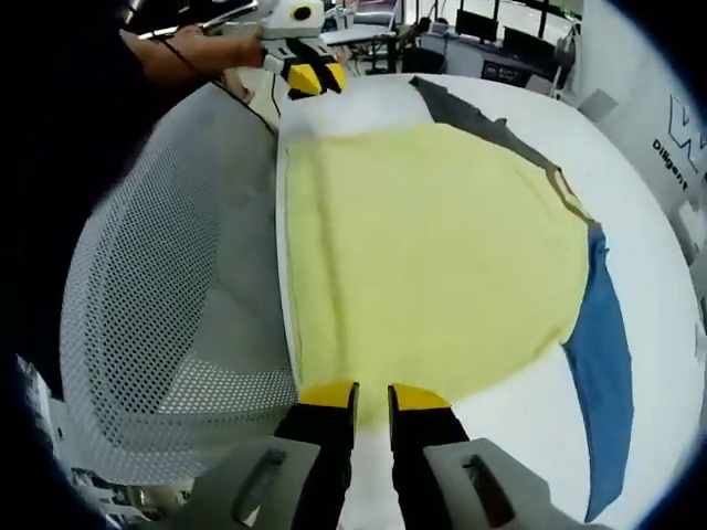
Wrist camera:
> If I'm looking through this camera, how far away is the white table at (530,431)? Report lengths in inches. Roughly is fine. Leave out the unit.
5
> What depth does the camera see the yellow garment at (431,260) at? Report lengths in inches. Roughly is fine. Leave out the unit.
8
> I'd like the distance from the camera to the spot at (194,225). Report lengths in inches. Roughly is fine. Leave out the unit.
7
> I need to know: is the spot at (251,248) nearer the camera than the spot at (550,385) is?
no
> Between the spot at (229,199) and the spot at (378,390), what's closest to the camera?
spot at (378,390)
> How far back from the lens is the spot at (450,161)? Report lengths in inches. Roughly is fine. Leave out the unit.
11
> Not the pixel distance, the real one: how far is the yellow garment at (431,260) from the white table at (530,431)? Report lengths in inches. Roughly is fine. Leave out the unit.
8
> Checking: how far is the spot at (365,186) from my camera right now? Report lengths in inches. Roughly is fine. Leave out the unit.
10
